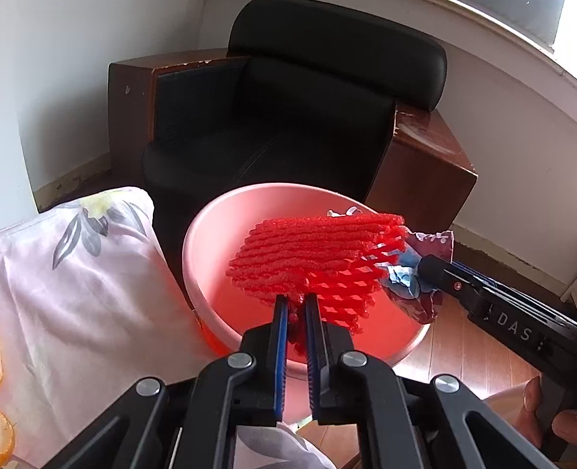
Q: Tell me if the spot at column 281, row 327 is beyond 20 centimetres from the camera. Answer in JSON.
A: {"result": false}
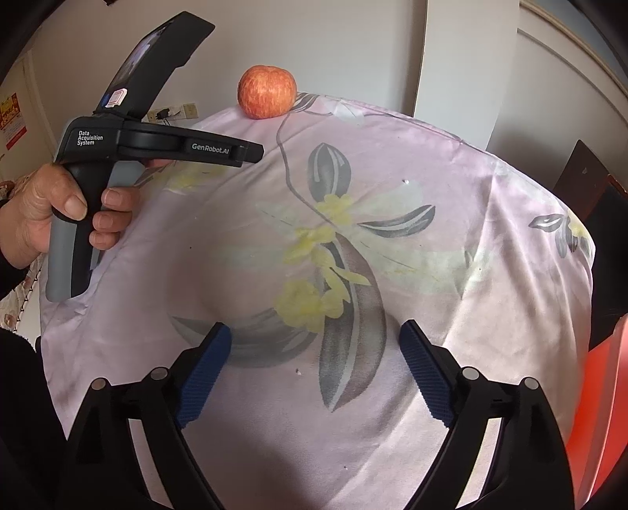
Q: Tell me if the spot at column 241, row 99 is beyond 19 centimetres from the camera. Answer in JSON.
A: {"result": true}
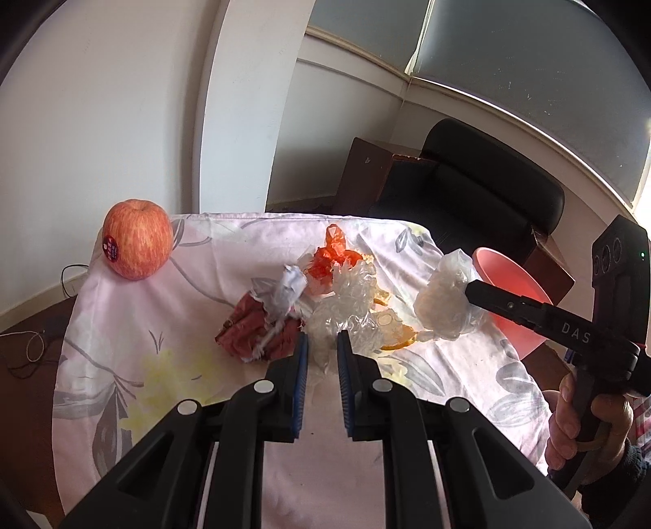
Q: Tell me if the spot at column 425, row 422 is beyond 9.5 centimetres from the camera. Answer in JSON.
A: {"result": false}
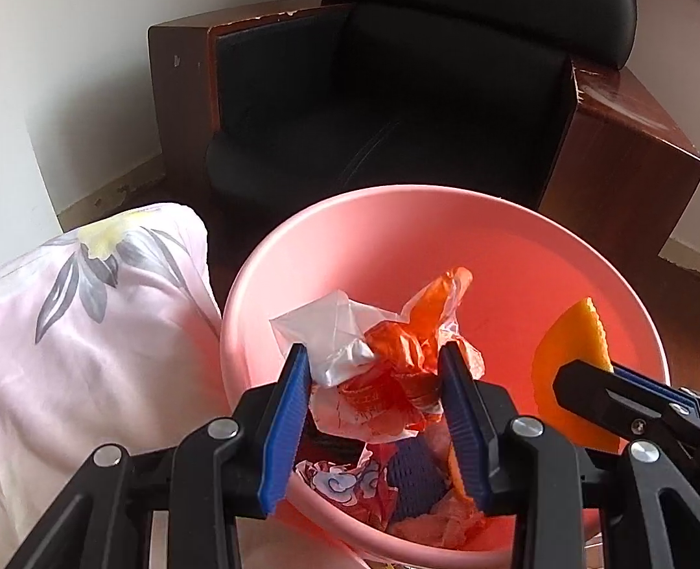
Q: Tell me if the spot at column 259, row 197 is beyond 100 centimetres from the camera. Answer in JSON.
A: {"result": false}
